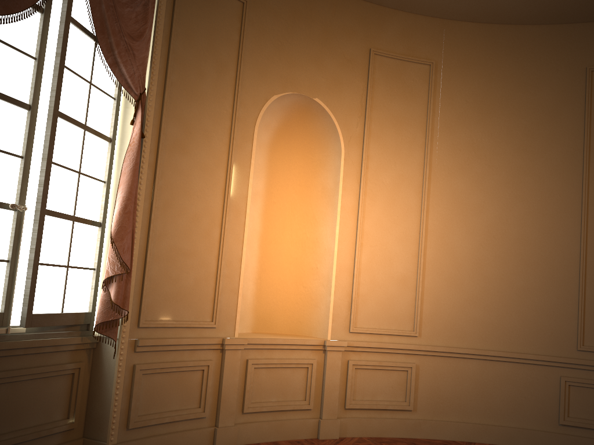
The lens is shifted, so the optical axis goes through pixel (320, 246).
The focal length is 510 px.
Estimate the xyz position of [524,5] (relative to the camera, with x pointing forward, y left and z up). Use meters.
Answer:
(5.02, -1.99, 2.35)

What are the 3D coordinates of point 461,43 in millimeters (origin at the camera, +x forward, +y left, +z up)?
(5360, -1466, 2112)

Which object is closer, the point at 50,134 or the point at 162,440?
the point at 50,134

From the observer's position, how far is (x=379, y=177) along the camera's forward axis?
16.7ft

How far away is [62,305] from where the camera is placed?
335 cm

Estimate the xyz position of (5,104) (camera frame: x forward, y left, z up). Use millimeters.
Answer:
(2998, 1837, 830)

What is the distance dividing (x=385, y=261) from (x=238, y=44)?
240 cm

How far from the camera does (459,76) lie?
533 cm

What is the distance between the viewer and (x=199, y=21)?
4.10 m

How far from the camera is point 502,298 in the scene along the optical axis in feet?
16.8

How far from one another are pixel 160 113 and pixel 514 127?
349 centimetres

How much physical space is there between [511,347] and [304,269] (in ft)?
7.13

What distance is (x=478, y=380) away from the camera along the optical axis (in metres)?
5.05

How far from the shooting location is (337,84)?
16.4 feet

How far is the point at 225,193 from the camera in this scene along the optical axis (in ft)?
14.0

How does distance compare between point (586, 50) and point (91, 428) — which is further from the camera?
point (586, 50)

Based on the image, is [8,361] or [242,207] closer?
[8,361]

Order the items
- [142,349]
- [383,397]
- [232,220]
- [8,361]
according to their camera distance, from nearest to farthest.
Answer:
[8,361] < [142,349] < [232,220] < [383,397]

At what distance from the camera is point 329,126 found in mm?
5016

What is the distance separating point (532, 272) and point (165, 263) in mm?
3491

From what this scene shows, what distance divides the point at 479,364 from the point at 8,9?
15.3ft

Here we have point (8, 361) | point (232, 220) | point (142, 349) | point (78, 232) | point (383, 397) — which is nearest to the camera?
point (8, 361)

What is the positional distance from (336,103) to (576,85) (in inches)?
96.4
